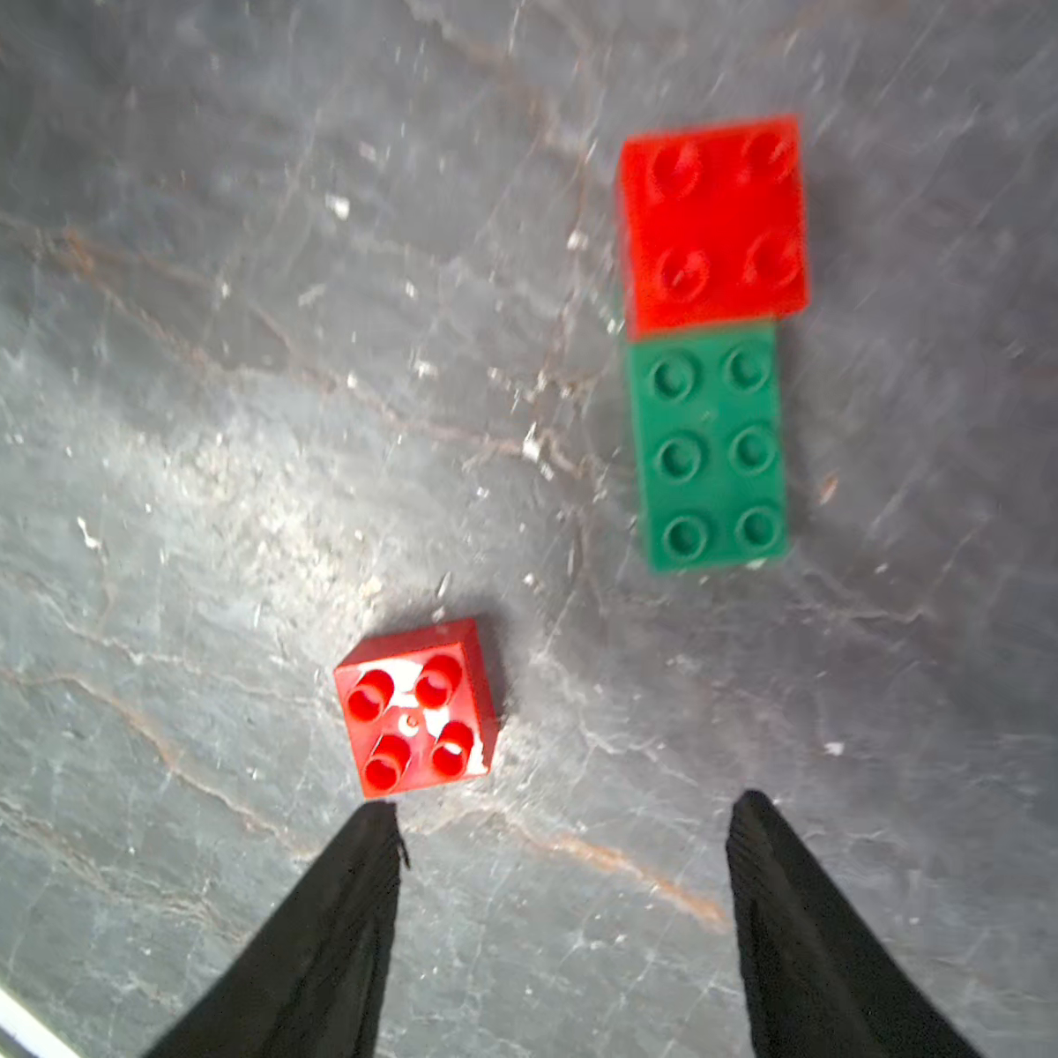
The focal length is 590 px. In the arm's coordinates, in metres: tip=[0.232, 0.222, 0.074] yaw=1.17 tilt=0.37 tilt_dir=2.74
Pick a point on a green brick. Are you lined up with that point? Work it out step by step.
Green brick: at (703, 380)
Where the gripper would land: (561, 694)
Offset right in the picture ≈ 0.029 m
Offset up in the picture ≈ 0.074 m
Picture right, in the arm's axes = (cos(yaw), sin(yaw)) = (cos(1.17), sin(1.17)) = (0.390, 0.921)
Picture up, in the arm's axes = (-sin(yaw), cos(yaw)) = (-0.921, 0.390)
Move = offset right · picture right + offset up · picture up = 0.029 · (0.390, 0.921) + 0.074 · (-0.921, 0.390) = (-0.057, 0.056) m
New position = tip + move = (0.232, 0.222) + (-0.057, 0.056) = (0.175, 0.278) m
Distance to move = √((-0.057)² + 0.056²) = 0.080 m
Lined up (within 0.02 m)? 0.080 ≥ 0.02, so no
